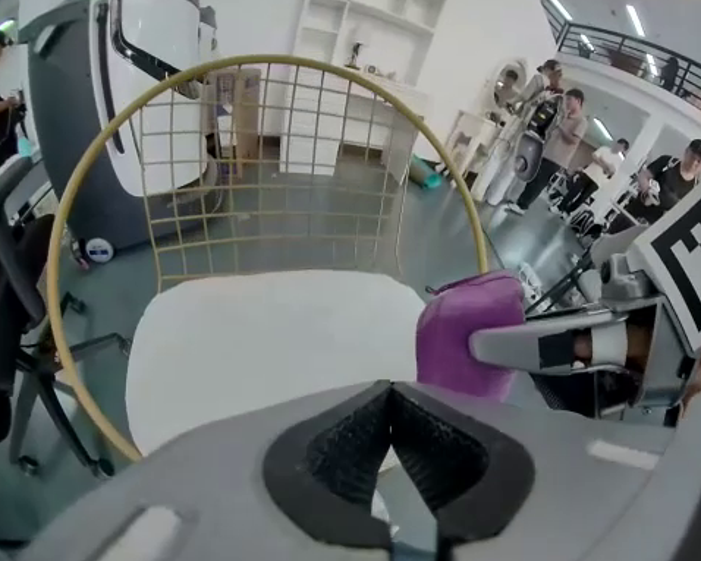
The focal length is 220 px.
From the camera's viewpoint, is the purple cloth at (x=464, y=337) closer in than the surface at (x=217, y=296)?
yes
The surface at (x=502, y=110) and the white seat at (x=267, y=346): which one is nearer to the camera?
white seat at (x=267, y=346)
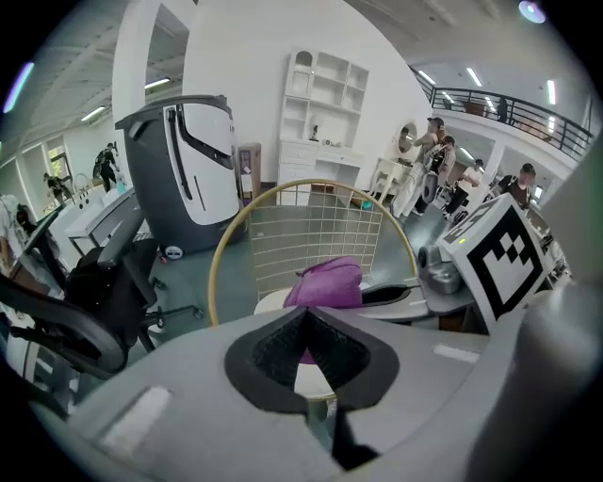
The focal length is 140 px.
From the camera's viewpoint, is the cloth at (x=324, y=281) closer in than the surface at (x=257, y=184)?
yes
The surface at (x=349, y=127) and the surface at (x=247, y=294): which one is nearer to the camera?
surface at (x=247, y=294)
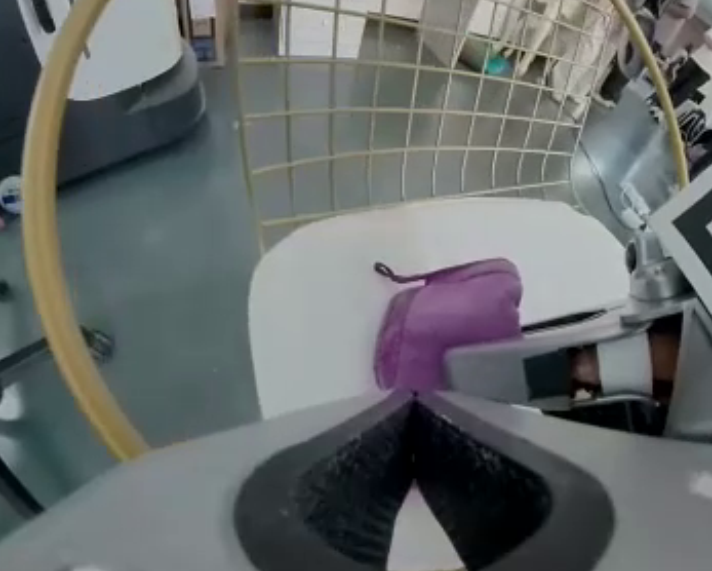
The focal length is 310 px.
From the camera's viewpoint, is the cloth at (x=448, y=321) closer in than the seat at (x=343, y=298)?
yes
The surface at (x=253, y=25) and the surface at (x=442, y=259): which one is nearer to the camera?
surface at (x=442, y=259)
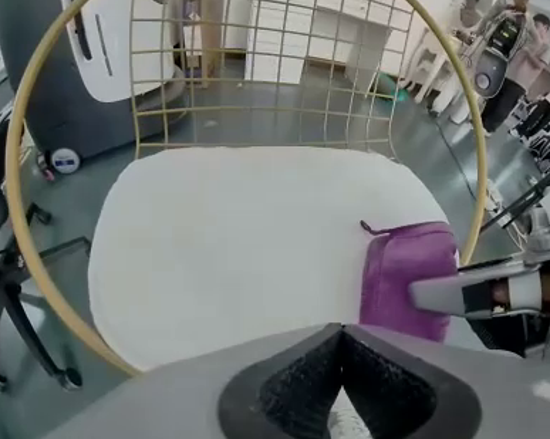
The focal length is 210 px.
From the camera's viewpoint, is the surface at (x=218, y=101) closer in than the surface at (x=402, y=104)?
yes
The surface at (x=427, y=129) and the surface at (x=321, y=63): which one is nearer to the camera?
surface at (x=427, y=129)
